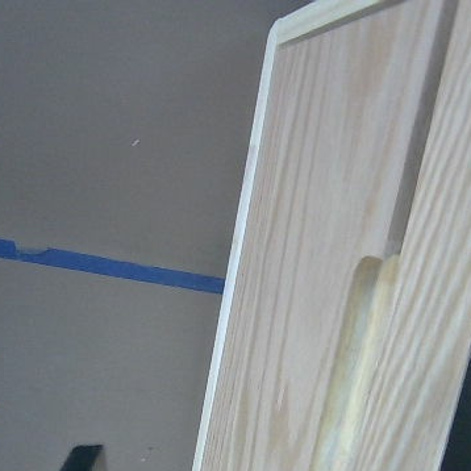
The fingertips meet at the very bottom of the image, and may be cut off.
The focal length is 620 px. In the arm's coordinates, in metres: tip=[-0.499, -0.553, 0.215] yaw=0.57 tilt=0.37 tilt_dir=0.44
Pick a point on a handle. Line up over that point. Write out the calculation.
Handle: at (369, 303)
Going straight down, the gripper lands at: (140, 297)
Error right in the picture ≈ 0.057 m
Error up in the picture ≈ 0.024 m
Picture right, in the arm's axes = (cos(yaw), sin(yaw)) = (cos(0.57), sin(0.57)) = (0.842, 0.540)
Picture up, in the arm's axes = (-sin(yaw), cos(yaw)) = (-0.540, 0.842)
Move = error right × picture right + error up × picture up = 0.057 × (0.842, 0.540) + 0.024 × (-0.540, 0.842) = (0.035, 0.051) m
Target = tip + move = (-0.499, -0.553) + (0.035, 0.051) = (-0.464, -0.502) m
Length of the move = √(0.035² + 0.051²) = 0.062 m
Lined up already (within 0.02 m)? 0.062 ≥ 0.02, so no
